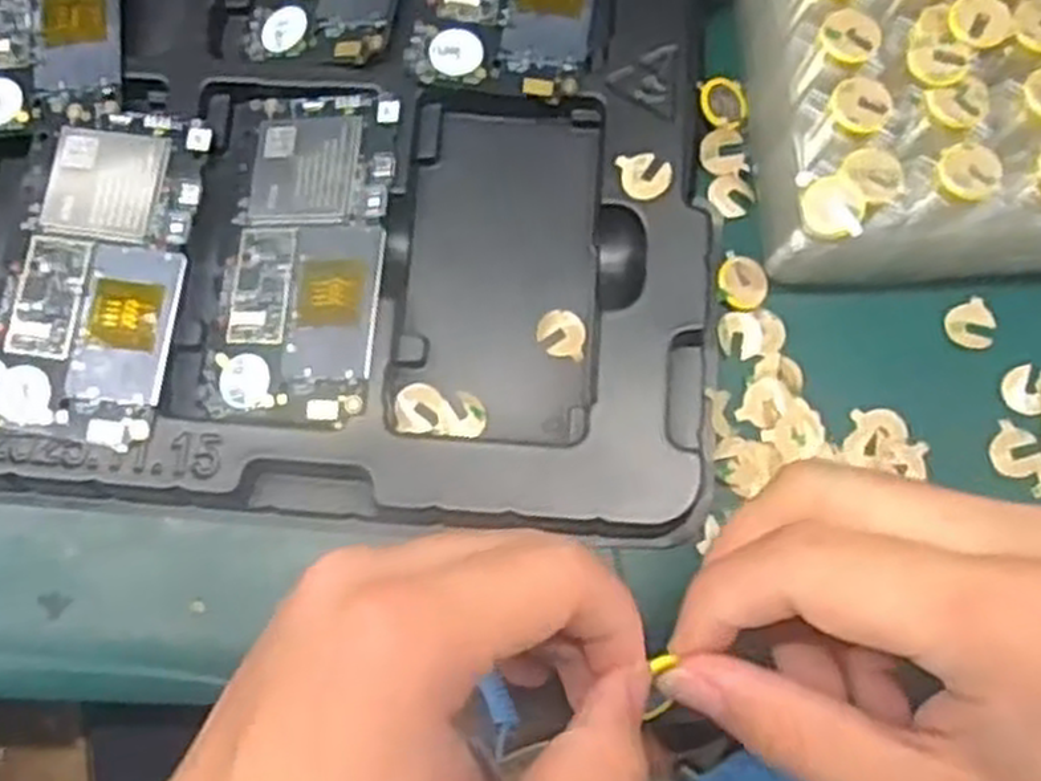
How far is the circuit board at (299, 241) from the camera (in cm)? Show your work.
Endpoints: (316, 98), (281, 424)
Physical size ≈ 12.1 cm
Size in pixels = √((316 - 281)² + (424 - 98)²) = 328 px
Focal length ≈ 1020 px
Depth = focal length × physical size / size in pixels = 1020 × 12.1 / 328 = 37.6 cm
